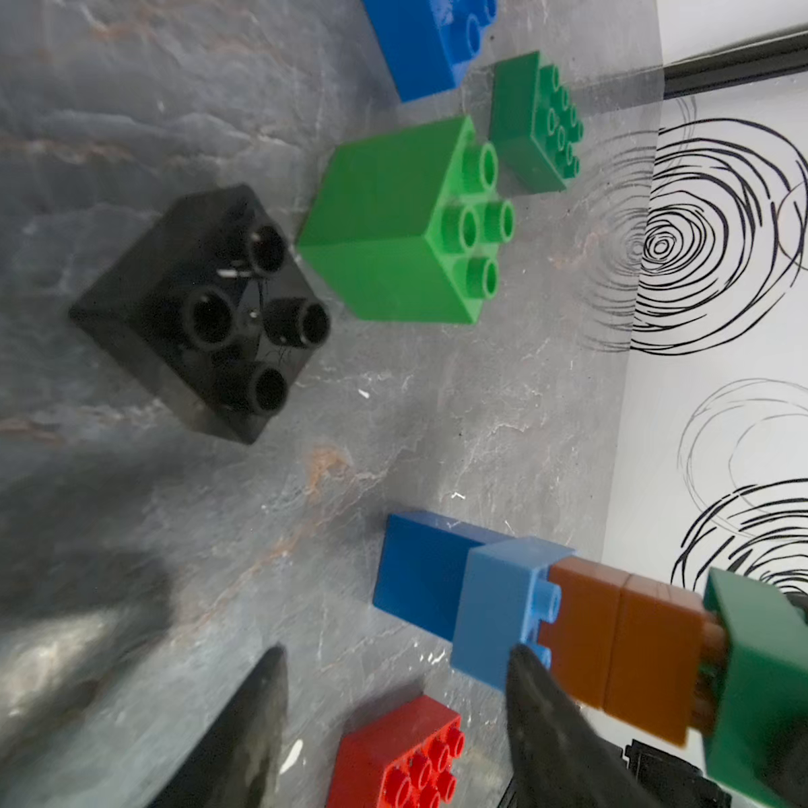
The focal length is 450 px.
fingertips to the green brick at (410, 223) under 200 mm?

Yep.

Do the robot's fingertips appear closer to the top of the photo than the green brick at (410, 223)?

Nope.

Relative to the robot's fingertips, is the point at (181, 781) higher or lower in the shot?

Lower.

